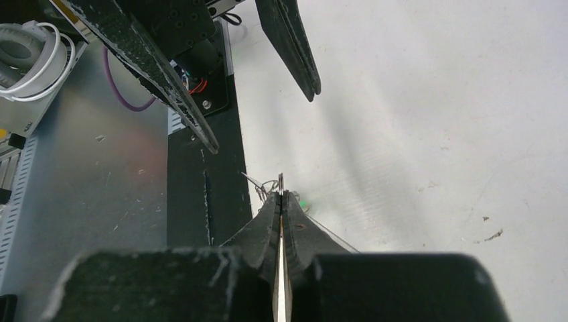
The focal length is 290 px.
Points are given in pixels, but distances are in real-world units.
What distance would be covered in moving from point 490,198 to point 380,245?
0.111 metres

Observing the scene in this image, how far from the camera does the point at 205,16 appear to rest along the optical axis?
178 millimetres

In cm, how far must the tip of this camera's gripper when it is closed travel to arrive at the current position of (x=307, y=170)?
20.0

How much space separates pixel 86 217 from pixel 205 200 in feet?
0.738

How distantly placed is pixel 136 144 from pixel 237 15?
27.5 centimetres

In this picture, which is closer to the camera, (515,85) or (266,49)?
(515,85)

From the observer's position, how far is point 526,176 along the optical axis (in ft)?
0.871

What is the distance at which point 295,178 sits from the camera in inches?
13.74

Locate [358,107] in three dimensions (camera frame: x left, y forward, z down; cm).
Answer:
(-9.1, 35.5, -6.9)

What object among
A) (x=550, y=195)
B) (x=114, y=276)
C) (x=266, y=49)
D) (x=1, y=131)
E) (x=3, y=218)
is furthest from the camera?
(x=1, y=131)

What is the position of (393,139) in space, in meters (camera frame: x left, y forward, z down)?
(-0.123, 0.325, -0.027)

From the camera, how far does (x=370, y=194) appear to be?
12.22 inches

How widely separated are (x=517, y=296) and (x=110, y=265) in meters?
0.310

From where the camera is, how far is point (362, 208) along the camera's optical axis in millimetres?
307

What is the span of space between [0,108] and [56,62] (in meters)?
0.215

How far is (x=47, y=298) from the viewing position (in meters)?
0.419

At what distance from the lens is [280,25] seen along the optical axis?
5.78 inches

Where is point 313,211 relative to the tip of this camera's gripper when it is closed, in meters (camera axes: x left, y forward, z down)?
(-0.034, 0.176, 0.036)

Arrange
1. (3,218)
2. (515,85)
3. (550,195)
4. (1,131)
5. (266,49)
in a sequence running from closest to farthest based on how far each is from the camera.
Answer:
(550,195)
(515,85)
(266,49)
(3,218)
(1,131)

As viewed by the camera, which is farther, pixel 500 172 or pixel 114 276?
pixel 500 172

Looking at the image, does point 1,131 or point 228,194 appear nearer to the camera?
point 228,194

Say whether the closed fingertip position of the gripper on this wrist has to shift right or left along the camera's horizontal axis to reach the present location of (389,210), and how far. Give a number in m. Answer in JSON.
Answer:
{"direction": "right", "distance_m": 0.110}

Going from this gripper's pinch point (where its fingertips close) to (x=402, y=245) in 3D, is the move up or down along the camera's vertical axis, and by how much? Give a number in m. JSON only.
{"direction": "down", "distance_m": 0.062}

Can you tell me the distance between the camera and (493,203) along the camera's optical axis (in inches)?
10.51

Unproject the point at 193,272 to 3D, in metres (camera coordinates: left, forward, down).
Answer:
(0.010, 0.032, 0.012)

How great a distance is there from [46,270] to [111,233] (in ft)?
0.428

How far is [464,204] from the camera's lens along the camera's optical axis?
275mm
